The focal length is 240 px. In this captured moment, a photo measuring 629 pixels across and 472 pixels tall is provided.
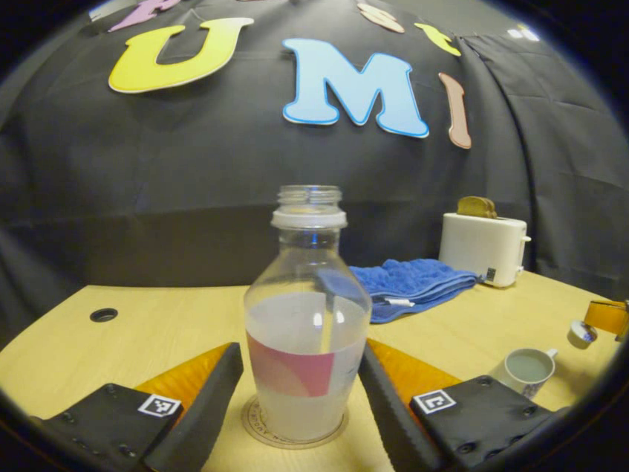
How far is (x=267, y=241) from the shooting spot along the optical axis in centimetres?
45.5

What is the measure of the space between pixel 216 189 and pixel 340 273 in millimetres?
375

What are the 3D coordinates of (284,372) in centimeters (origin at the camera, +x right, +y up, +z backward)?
(-1.2, -7.0, -9.0)

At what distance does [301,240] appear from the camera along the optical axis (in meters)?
0.098

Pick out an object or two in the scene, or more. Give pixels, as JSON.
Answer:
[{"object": "lid", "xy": [581, 334]}, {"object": "clear water bottle", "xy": [306, 317]}, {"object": "teapot", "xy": [527, 369]}, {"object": "round coaster", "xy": [261, 432]}]

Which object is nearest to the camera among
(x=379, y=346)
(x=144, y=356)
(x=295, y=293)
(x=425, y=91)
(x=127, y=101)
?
(x=295, y=293)

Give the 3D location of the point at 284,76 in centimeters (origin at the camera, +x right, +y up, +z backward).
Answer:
(-5.3, 38.7, -39.4)

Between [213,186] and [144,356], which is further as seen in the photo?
[213,186]

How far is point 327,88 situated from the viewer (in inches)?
16.86

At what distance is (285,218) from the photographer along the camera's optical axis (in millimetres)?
97

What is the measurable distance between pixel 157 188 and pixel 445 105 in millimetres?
821

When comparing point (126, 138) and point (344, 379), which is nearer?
point (344, 379)

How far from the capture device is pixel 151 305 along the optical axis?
0.339 m

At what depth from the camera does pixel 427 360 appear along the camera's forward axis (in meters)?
0.237

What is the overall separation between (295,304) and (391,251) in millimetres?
509

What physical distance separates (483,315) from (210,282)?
53.7cm

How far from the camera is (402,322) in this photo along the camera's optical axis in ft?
1.120

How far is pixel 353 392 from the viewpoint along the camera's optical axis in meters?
0.194
